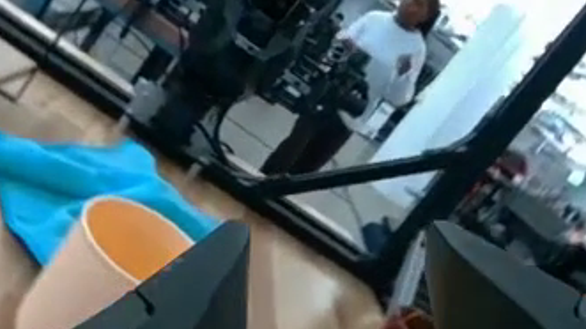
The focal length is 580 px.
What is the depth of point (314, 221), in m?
0.852
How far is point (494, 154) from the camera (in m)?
0.807
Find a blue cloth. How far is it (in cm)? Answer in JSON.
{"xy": [50, 177], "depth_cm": 48.4}
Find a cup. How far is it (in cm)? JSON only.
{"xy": [124, 241], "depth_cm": 36.4}
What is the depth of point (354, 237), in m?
0.906
